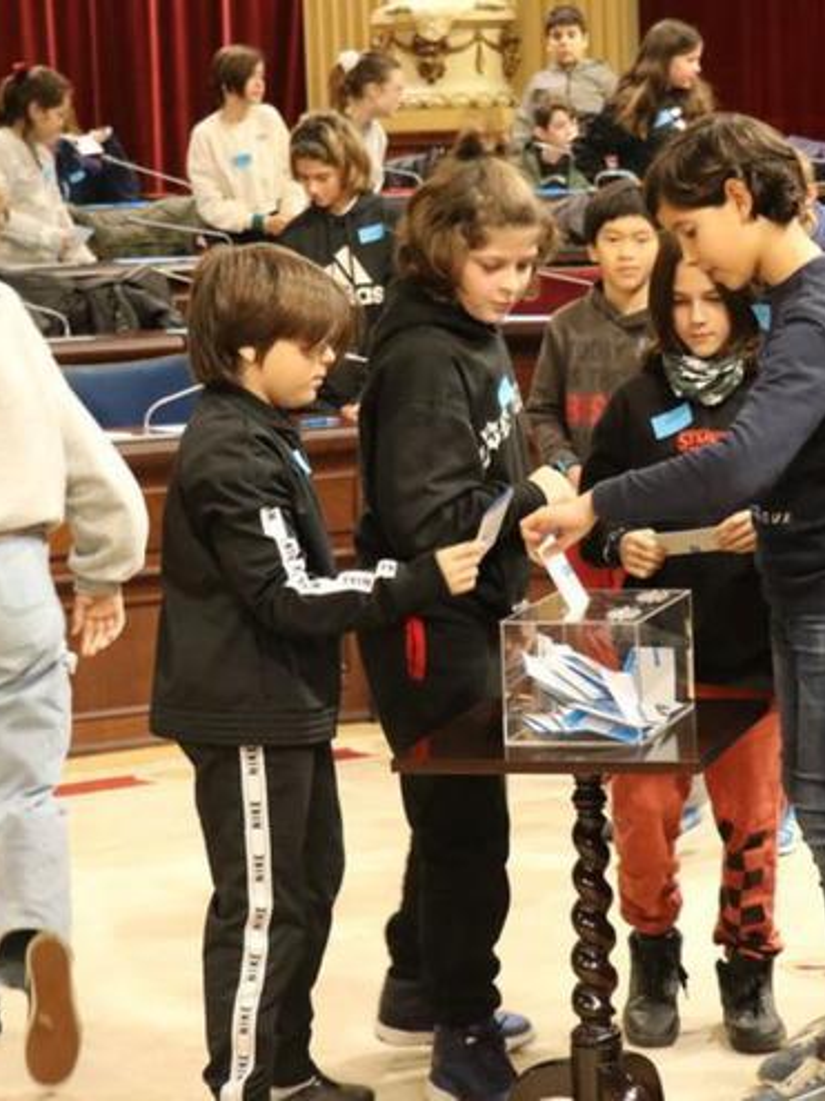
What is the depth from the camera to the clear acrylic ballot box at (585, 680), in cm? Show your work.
Edges: (501, 670), (693, 670)
Actual span across the line of sight: about 23.1 cm
Apparent span = 693 - 501 = 192 px
Focal length: about 2770 px
Depth = focal length * actual span / apparent span = 2770 * 23.1 / 192 = 333.3 cm
